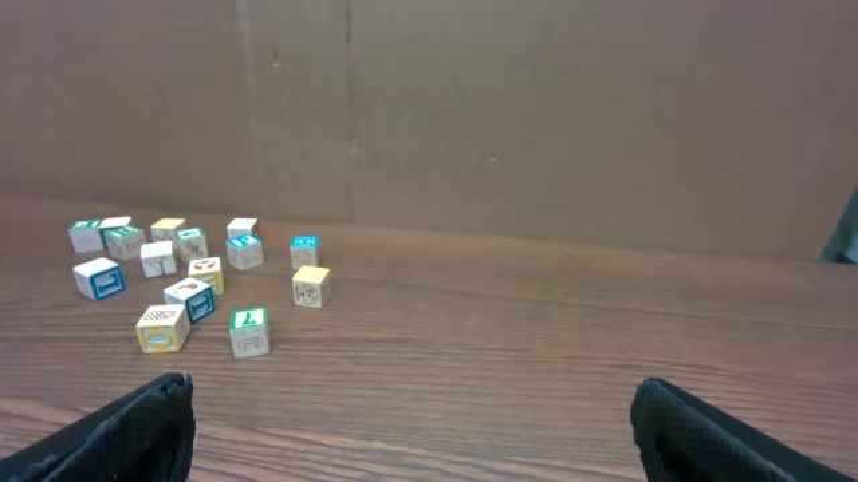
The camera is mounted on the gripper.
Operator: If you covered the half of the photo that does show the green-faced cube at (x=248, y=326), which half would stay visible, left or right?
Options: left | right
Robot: right
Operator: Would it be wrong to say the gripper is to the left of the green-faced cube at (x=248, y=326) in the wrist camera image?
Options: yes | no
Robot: yes
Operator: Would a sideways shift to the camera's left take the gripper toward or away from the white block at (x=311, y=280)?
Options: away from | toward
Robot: toward
